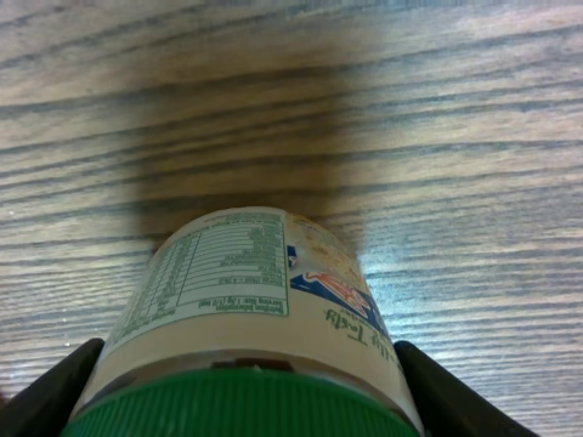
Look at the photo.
1. L/R offset to the printed label at pixel (253, 298) from the tips (centimeters)?
left: 0.1
2. What is the Euclidean distance from the gripper fingertips to the jar at pixel (253, 407) (centimeters)?
4.2
